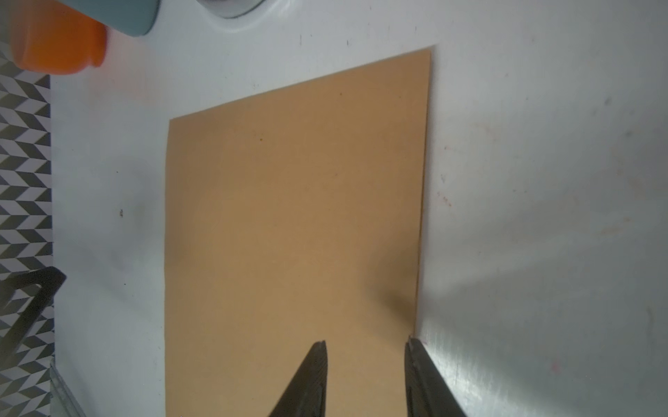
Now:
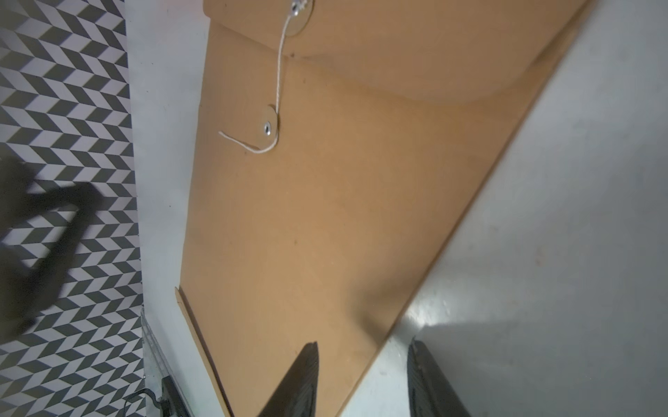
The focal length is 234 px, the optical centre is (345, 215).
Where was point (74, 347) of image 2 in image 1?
out of view
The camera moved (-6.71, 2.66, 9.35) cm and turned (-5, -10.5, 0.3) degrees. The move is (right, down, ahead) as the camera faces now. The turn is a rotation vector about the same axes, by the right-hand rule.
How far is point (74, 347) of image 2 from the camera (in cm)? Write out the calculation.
Match in image 1: out of view, so can't triangulate
Estimated depth ≈ 46.1 cm
